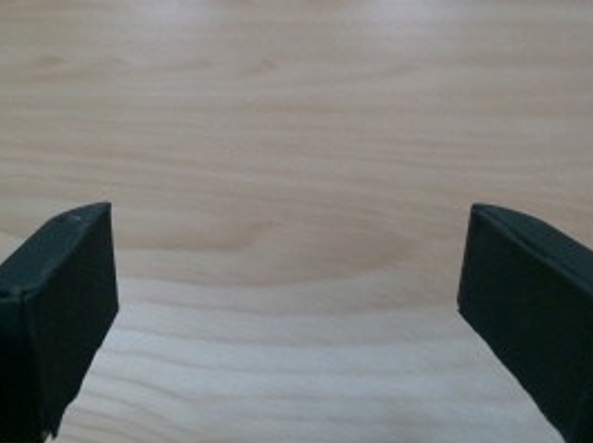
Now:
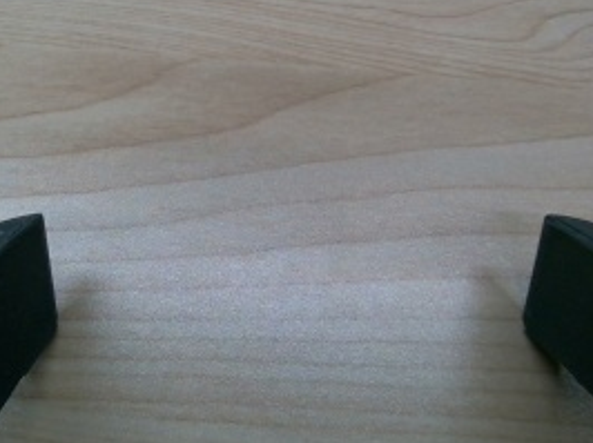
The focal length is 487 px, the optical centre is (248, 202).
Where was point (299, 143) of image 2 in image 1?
hidden
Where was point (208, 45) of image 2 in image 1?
[433, 227]
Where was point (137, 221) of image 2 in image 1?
[405, 369]
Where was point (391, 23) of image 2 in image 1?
[579, 210]
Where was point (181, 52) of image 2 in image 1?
[413, 232]
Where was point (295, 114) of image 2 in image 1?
hidden
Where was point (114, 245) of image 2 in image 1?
[391, 388]
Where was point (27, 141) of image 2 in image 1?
[310, 300]
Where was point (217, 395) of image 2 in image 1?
out of view
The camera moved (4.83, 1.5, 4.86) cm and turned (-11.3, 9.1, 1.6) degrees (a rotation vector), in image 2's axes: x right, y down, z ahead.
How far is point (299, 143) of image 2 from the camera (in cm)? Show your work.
Same point in image 1: hidden, so can't triangulate
Depth by eye: about 11.6 cm
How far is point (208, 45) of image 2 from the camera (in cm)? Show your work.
Same point in image 1: (433, 227)
Lens distortion: small
Corrected for the turn = (433, 227) rotated by (11.3, -9.1, -1.6) degrees = (349, 127)
Shift in x = 349 - 208 = 141 px
Pixels from centre = 349 - 248 = 101 px
Depth = (focal length * move right - pixels from centre * move ahead) / shift = (487 * 4.83 - 101 * 4.86) / 141 = (2352.21 - 490.86) / 141 = 1861.35 / 141 = 13.2 cm
